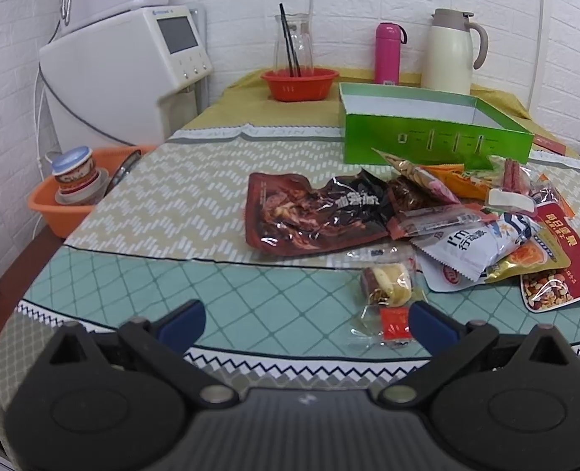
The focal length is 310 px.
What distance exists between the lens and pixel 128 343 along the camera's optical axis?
77mm

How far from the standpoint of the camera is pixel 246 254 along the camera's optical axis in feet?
0.886

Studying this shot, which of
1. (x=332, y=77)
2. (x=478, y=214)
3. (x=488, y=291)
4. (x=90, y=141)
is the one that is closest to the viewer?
(x=488, y=291)

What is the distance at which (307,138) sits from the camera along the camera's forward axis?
1.557ft

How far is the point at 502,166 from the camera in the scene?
0.307 m

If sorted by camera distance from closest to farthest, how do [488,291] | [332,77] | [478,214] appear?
1. [488,291]
2. [478,214]
3. [332,77]

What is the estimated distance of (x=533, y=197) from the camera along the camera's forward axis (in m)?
0.275

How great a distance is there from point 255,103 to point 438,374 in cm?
70.3

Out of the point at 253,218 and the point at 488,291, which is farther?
the point at 253,218

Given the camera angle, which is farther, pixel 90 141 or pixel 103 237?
pixel 90 141

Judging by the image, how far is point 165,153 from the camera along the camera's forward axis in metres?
0.464

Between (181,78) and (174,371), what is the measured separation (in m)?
0.715

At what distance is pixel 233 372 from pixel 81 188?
24.64 inches

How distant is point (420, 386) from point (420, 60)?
2.854 ft

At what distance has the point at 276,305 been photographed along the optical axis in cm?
22.5

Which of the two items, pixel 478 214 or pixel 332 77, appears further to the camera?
pixel 332 77

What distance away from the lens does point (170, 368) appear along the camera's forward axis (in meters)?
0.068

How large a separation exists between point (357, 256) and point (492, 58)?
0.810 m

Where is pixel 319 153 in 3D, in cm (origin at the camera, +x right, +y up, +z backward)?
(4.1, 11.6, -42.7)

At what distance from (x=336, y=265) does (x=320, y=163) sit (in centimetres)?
19.0

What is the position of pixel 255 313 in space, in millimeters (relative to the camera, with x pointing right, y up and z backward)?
(-25, -56, -219)

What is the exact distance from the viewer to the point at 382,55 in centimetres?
64.6

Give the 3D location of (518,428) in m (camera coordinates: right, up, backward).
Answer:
(0.042, -0.037, -0.038)
